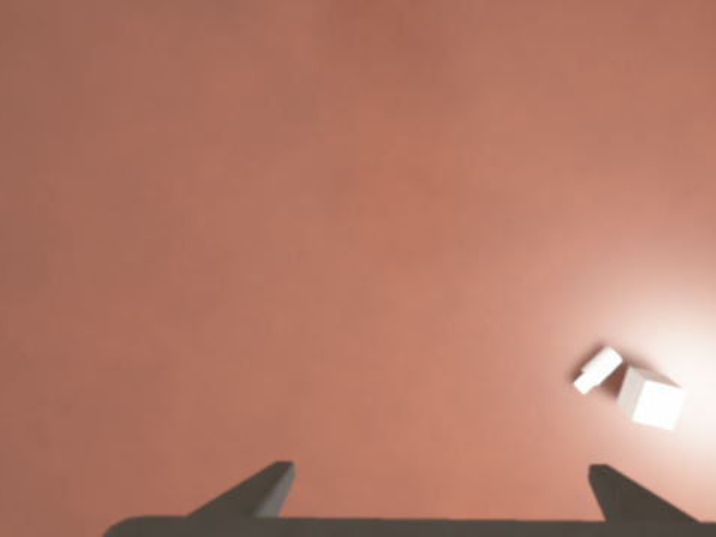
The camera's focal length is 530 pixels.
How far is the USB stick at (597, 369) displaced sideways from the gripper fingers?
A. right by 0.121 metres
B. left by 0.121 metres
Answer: A.
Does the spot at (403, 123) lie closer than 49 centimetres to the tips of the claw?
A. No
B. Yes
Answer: B.
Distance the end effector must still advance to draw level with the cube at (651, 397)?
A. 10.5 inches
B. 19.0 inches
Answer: A.
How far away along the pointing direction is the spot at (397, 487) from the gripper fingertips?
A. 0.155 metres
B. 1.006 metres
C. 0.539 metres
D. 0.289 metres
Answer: D.
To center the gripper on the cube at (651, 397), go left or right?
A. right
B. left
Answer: A.
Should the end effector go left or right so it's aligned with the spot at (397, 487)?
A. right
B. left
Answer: B.
